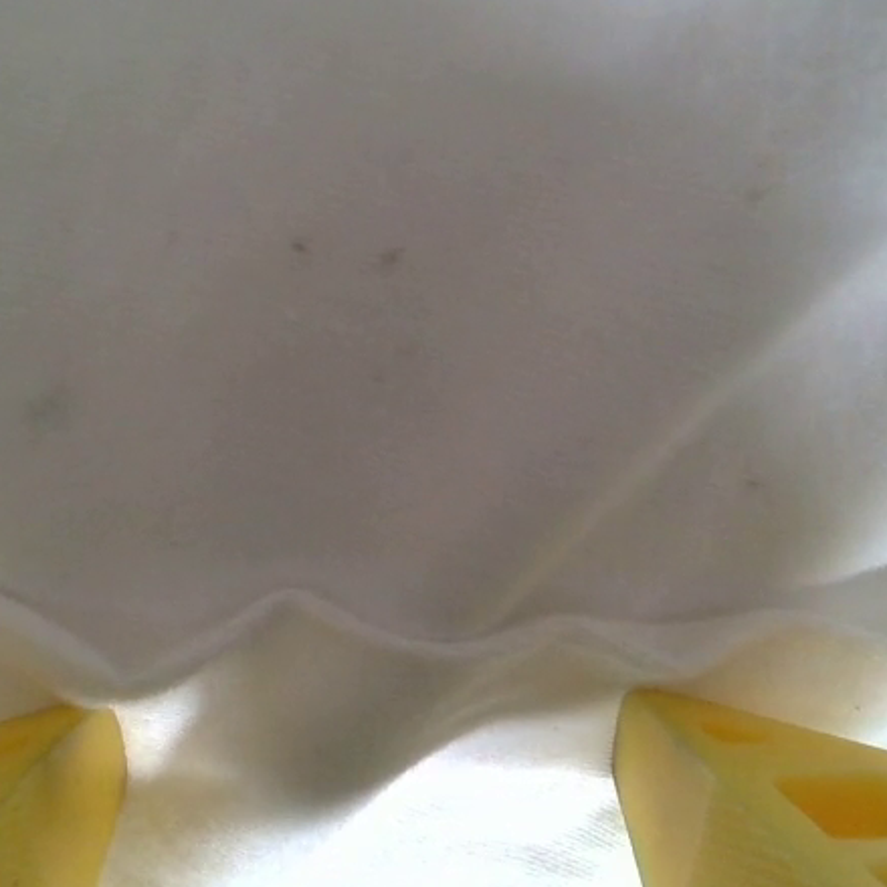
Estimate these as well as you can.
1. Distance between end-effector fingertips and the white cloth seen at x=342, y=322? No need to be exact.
About 5 centimeters.
